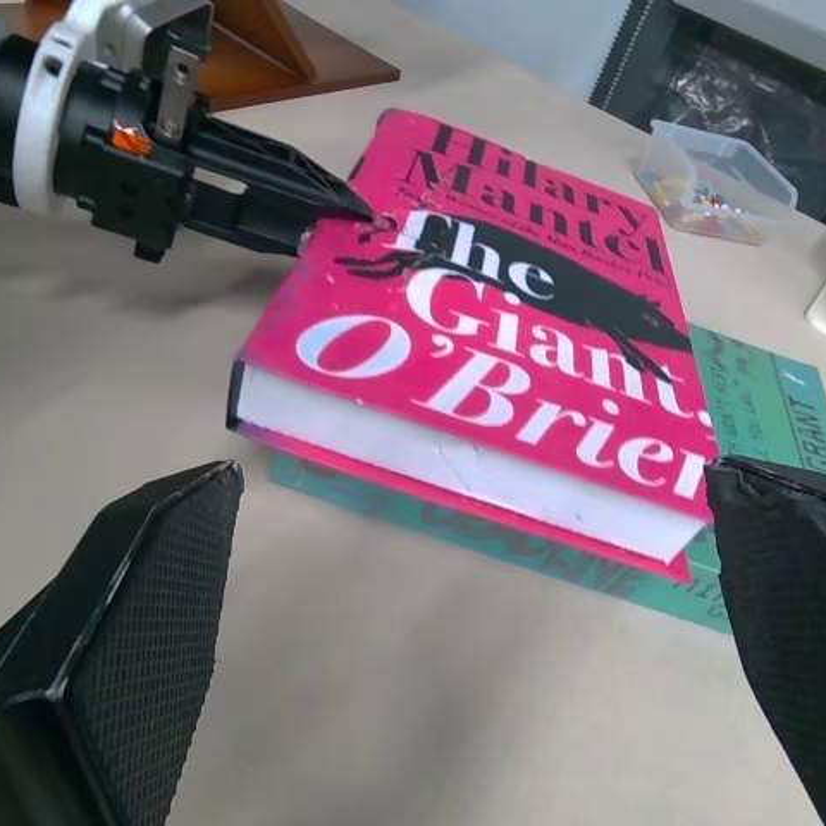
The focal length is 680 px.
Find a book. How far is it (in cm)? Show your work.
Pixel: (477, 353)
Edges: (296, 265), (704, 401)
Apparent size = √((704 − 296)² + (401 − 265)²) = 430 px
Physical size ≈ 16.7 cm
Distance = focal length × physical size ÷ apparent size = 680 × 16.7 ÷ 430 = 26.4 cm
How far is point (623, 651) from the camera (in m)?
0.242
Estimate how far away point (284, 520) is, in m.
0.244
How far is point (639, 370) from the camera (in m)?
0.268
